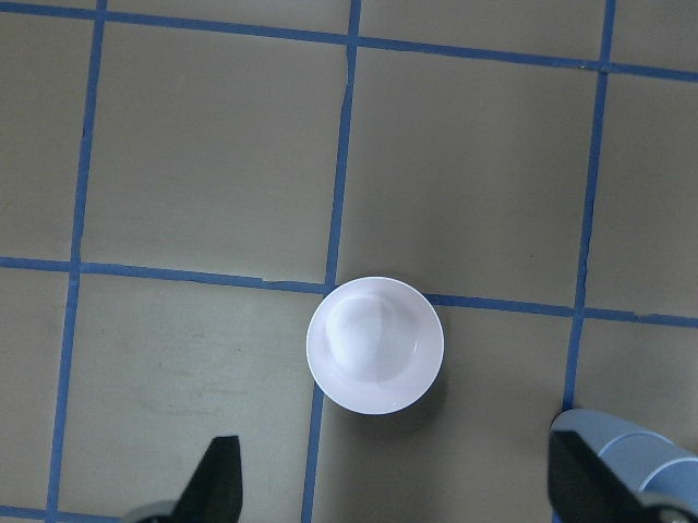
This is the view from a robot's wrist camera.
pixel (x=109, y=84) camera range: 474 millimetres
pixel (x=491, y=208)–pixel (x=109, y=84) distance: 379 millimetres
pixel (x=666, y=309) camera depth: 486 millimetres
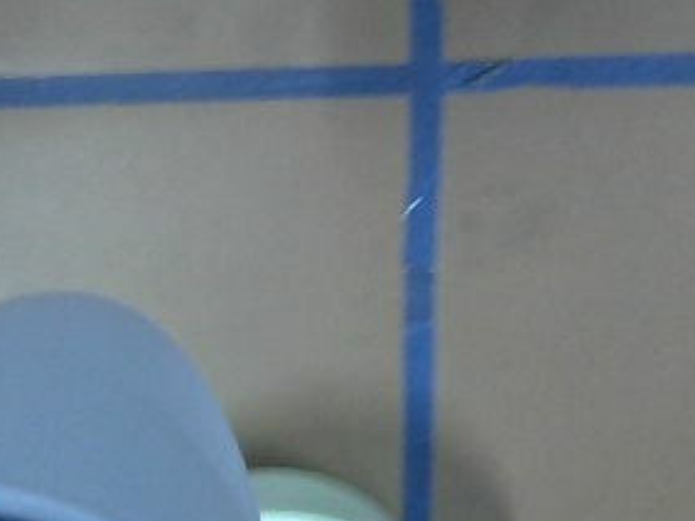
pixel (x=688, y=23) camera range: 345 millimetres
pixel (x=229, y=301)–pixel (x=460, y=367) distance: 80 millimetres
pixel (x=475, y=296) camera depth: 375 millimetres
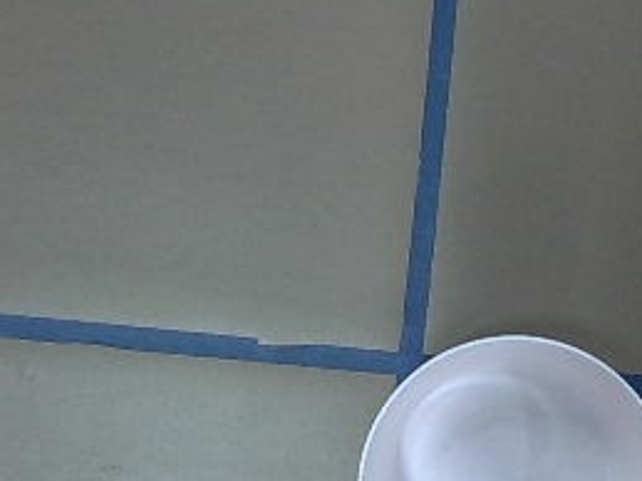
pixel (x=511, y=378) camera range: 468 millimetres
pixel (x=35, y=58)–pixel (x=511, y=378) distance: 238 millimetres
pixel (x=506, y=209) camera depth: 476 millimetres
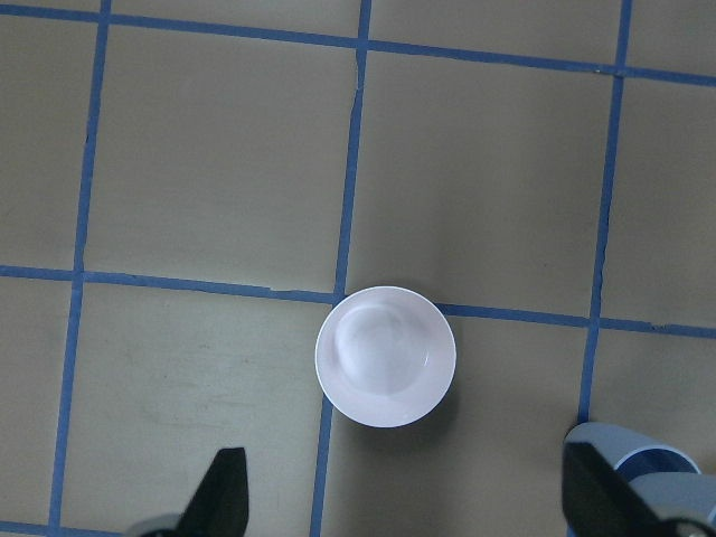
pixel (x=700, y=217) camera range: 487 millimetres
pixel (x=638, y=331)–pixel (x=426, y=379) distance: 206 millimetres
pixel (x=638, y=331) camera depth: 486 millimetres
